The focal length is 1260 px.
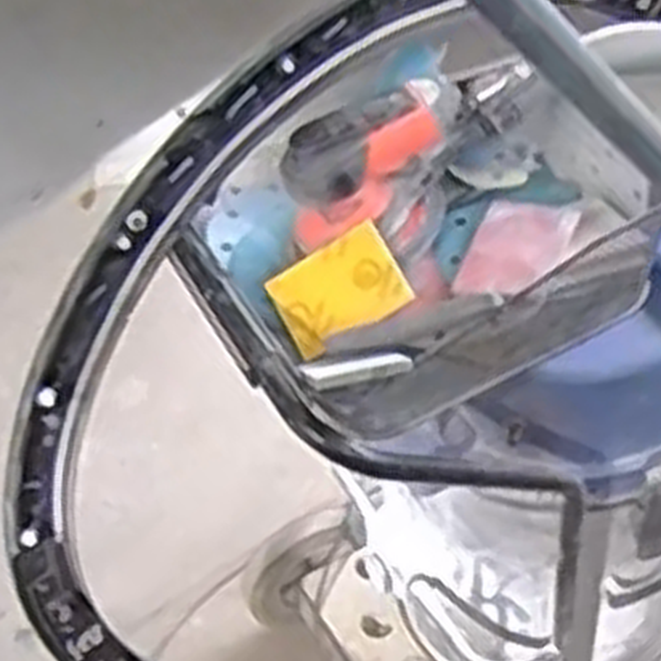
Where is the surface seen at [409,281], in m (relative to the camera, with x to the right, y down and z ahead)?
(0.062, -0.038, 0.994)

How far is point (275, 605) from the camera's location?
154.0 cm

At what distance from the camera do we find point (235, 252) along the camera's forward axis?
1.081 metres

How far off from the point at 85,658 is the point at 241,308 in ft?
1.509

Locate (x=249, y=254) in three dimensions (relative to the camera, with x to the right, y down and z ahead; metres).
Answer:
(-0.069, -0.064, 1.087)

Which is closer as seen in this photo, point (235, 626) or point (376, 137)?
point (376, 137)

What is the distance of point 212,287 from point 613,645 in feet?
2.103

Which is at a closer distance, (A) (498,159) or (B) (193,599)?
(A) (498,159)

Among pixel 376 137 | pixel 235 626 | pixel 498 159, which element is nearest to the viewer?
pixel 376 137

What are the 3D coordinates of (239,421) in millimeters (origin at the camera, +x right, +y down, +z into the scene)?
(-130, 131, 1804)

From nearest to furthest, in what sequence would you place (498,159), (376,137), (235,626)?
(376,137) < (498,159) < (235,626)

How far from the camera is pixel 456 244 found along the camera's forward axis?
1.020m

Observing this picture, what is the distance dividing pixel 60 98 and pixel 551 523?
146.8 cm

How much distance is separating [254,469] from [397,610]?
376 millimetres

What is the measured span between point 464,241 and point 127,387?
3.191ft

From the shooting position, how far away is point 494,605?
1.295 meters

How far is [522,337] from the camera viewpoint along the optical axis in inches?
38.20

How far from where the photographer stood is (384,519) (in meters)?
1.333

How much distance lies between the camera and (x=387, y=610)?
4.895 ft

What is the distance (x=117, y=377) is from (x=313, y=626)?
0.570 metres

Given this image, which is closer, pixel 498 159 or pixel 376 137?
pixel 376 137

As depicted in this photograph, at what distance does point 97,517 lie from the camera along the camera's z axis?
5.843ft

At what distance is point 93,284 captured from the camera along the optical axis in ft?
3.332
